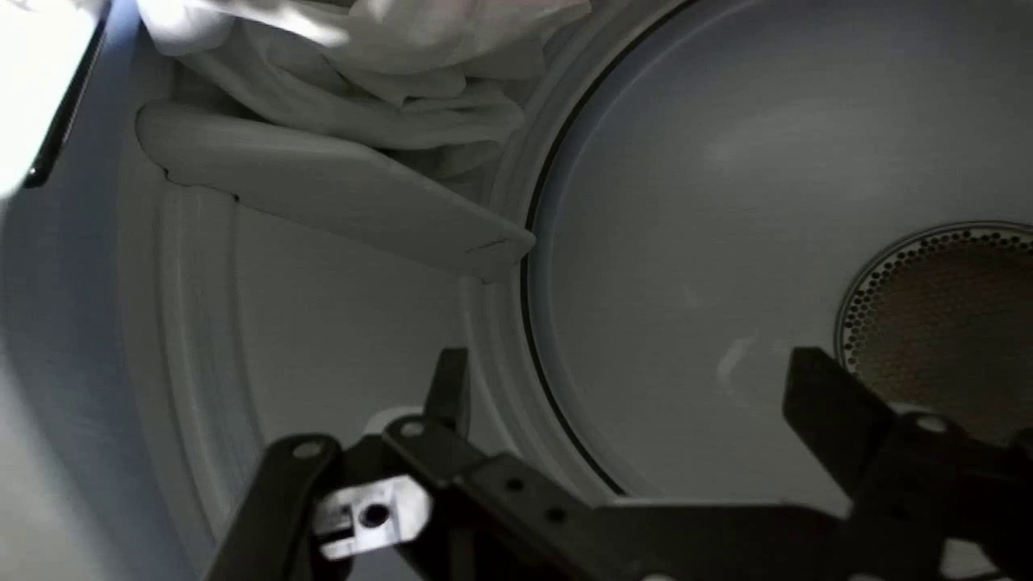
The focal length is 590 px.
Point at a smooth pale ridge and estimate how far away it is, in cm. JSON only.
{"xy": [323, 181], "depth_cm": 42.3}
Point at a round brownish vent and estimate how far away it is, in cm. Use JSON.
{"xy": [944, 323], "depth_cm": 51.9}
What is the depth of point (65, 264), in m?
0.282
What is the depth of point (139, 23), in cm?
36.1
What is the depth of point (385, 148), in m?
0.452
